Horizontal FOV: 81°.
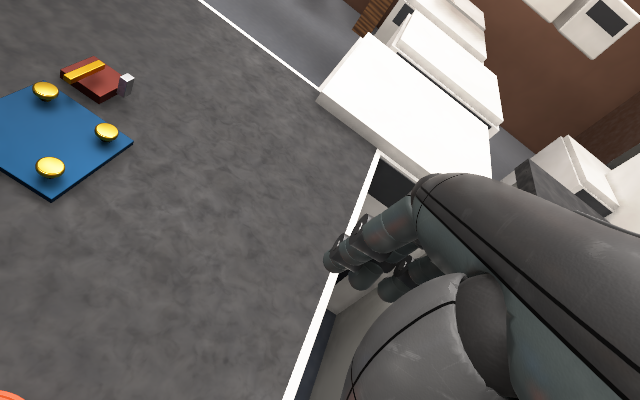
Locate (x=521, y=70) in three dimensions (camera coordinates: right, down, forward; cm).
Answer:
(266.9, -171.5, 501.4)

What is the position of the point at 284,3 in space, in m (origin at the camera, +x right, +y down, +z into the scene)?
(-0.384, -2.125, 4.093)

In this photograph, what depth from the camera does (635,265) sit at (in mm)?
64

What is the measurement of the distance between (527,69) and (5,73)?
18.340 feet

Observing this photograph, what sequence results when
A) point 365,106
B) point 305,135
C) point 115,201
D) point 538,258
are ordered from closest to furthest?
point 538,258
point 115,201
point 305,135
point 365,106

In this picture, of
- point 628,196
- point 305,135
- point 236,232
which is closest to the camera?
point 236,232

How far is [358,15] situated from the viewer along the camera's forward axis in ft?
16.835

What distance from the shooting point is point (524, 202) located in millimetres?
95

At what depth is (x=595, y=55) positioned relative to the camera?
3.099 metres

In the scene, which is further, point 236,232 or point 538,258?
point 236,232

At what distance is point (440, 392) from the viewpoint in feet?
0.263

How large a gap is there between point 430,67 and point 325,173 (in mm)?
1394

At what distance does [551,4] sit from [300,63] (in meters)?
2.088

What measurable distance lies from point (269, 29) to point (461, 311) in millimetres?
3878

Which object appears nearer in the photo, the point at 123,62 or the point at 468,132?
the point at 123,62

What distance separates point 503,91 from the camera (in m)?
5.235

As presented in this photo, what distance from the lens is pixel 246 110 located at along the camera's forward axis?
1.121 m

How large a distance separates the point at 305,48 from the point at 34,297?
355.6cm

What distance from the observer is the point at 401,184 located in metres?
1.419

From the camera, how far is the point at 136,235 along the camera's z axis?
2.377 ft

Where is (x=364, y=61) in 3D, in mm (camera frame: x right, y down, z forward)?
(197, -612, 1673)

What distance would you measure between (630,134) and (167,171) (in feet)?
16.724

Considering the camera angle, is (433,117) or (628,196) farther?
(628,196)
